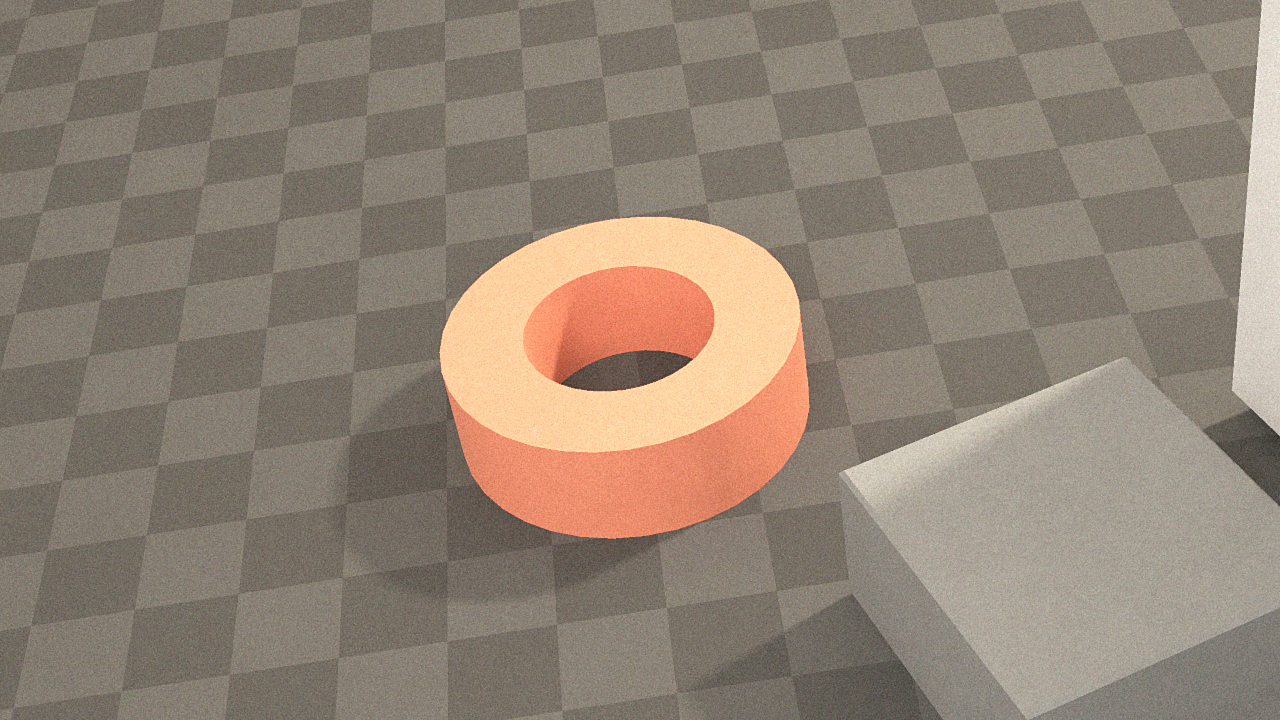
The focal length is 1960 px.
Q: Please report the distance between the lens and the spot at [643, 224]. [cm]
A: It's 34.3 centimeters away.
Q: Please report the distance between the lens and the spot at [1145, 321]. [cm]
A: It's 33.4 centimeters away.
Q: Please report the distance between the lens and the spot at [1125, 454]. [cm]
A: It's 27.5 centimeters away.
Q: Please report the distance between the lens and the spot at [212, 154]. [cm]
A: It's 41.5 centimeters away.
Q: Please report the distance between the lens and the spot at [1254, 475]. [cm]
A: It's 30.4 centimeters away.
